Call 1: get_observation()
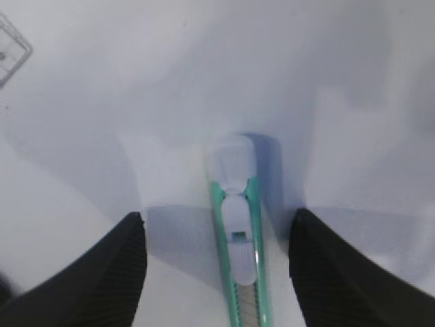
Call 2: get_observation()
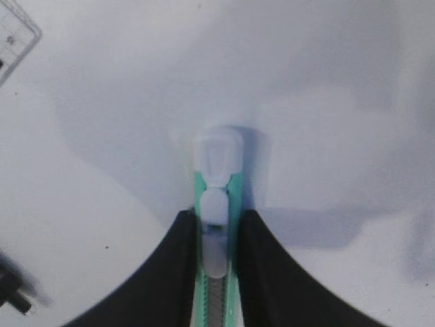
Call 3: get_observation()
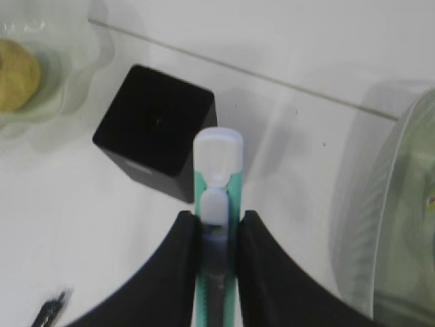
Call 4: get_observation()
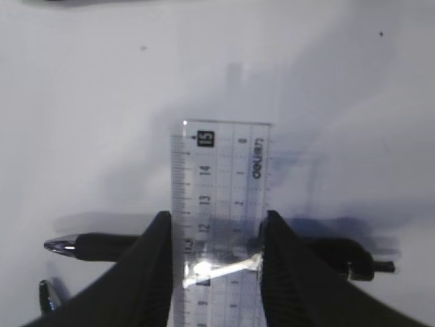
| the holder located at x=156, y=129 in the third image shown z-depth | 25.9 centimeters. |
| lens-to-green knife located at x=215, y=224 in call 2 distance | 10.7 centimeters. |
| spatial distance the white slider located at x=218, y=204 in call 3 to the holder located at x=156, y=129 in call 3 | 16.7 centimeters. |
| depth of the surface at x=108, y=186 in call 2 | 12.1 centimeters. |
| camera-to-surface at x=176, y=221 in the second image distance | 10.8 centimeters. |
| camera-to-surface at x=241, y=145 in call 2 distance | 10.6 centimeters. |
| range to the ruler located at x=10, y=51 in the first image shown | 10.9 centimeters. |
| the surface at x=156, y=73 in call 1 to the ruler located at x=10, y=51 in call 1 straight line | 4.8 centimeters. |
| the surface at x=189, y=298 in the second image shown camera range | 9.3 centimeters. |
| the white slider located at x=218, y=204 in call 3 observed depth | 10.3 centimeters. |
